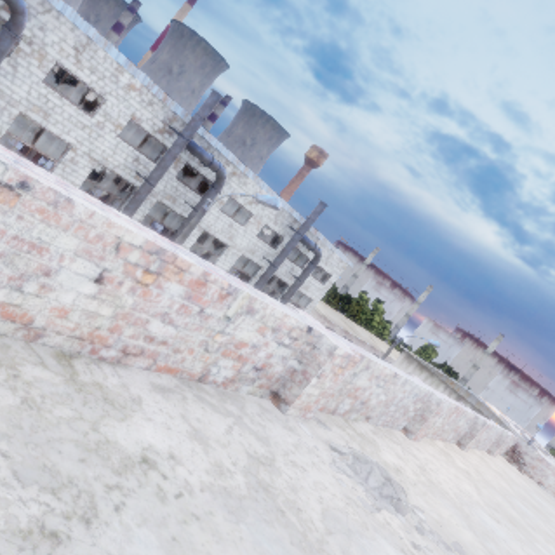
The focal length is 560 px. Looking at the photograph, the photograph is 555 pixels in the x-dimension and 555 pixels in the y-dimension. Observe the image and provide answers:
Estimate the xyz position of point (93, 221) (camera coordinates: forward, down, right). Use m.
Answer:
(2.72, -0.28, -0.93)

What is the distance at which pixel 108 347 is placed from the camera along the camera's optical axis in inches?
131

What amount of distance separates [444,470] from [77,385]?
7.25 m

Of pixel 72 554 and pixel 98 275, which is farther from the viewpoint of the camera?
pixel 98 275

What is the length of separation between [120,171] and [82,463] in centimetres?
2579

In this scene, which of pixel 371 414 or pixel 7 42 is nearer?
pixel 371 414

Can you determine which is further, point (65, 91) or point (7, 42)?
point (65, 91)

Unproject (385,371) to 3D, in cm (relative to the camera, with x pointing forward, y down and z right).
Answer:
(698, 113, 128)

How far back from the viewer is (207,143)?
2922 cm

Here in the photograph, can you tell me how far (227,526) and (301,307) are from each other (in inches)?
1732

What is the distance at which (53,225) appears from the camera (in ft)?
8.44

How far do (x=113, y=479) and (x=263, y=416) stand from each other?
2378mm

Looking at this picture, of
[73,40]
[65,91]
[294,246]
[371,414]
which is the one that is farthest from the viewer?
[65,91]

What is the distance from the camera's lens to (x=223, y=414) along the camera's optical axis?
405 centimetres

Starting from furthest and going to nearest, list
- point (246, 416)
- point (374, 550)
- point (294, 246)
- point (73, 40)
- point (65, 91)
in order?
point (65, 91)
point (294, 246)
point (73, 40)
point (246, 416)
point (374, 550)

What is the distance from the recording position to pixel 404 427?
9.09 m

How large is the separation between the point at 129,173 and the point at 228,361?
2428 cm

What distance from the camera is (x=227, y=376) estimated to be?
4491mm

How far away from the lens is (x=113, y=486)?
2.36m

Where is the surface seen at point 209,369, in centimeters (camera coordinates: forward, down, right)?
(425, 70, -53)

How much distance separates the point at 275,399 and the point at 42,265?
3.05 m

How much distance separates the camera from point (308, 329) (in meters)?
4.98

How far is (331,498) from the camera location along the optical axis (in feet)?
13.6
